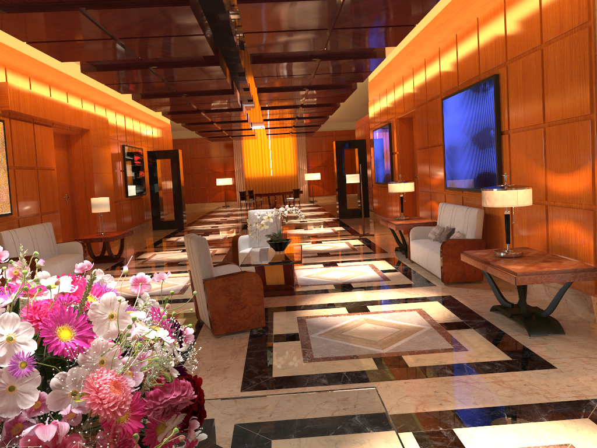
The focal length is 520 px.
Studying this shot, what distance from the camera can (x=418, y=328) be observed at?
4.85m

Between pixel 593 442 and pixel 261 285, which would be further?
pixel 261 285

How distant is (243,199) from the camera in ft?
76.8

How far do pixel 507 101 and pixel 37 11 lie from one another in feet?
17.2

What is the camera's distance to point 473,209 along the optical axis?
6.68m

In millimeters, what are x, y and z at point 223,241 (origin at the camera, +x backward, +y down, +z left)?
(-12345, 919, 1790)

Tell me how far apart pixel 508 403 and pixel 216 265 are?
3.23 m

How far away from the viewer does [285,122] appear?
17.4 meters

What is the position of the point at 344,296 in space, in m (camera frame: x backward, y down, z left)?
(-6.28, 1.13, -0.56)

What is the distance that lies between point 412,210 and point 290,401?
33.9 ft

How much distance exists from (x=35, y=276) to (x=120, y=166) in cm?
1345

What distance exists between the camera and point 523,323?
14.9ft

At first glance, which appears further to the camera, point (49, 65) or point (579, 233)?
point (49, 65)

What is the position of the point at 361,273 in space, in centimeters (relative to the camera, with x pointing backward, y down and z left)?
(-762, 103, -92)

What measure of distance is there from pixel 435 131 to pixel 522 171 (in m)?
3.12

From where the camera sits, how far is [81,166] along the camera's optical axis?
11.3m

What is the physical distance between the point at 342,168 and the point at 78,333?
51.7ft

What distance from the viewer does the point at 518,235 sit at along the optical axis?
601 centimetres

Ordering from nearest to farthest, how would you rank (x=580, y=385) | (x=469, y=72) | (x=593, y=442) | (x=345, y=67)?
1. (x=593, y=442)
2. (x=580, y=385)
3. (x=469, y=72)
4. (x=345, y=67)

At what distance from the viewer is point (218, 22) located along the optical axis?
8.81 metres

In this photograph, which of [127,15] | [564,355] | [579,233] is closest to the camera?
[564,355]

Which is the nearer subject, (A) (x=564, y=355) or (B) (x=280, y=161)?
(A) (x=564, y=355)

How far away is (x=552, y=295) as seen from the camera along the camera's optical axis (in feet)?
17.8
